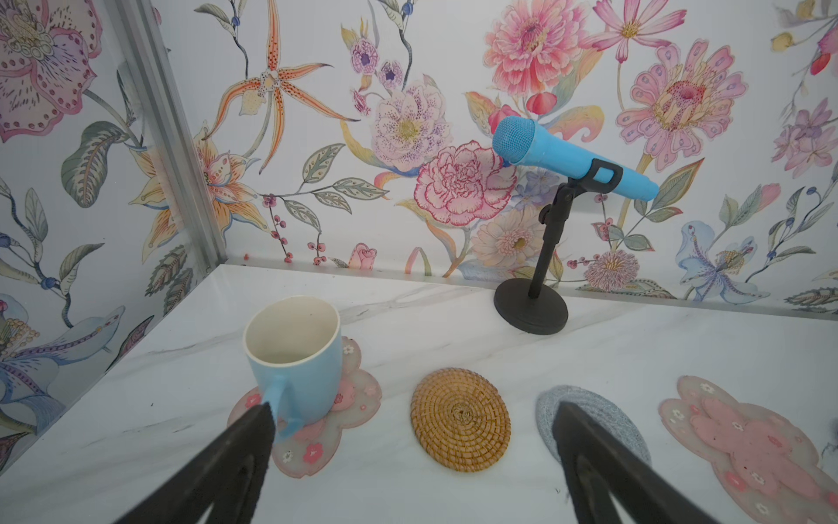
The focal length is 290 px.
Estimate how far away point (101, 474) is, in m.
0.257
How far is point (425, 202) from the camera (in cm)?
49.0
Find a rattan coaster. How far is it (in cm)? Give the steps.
Location: (458, 408)
Edges: (419, 440), (501, 399)
Apparent span = √((501 − 419)² + (440 − 399)²) = 92 px
Physical span ≈ 10.3 cm
Depth = focal length × physical span ÷ apparent span = 290 × 10.3 ÷ 92 = 32.5 cm
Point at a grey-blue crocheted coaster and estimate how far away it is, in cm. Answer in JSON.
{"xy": [598, 406], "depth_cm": 33.7}
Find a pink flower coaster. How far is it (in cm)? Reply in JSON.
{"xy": [303, 453], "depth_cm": 28.1}
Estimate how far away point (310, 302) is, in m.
0.305
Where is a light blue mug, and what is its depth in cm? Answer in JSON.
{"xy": [292, 333], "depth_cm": 31.0}
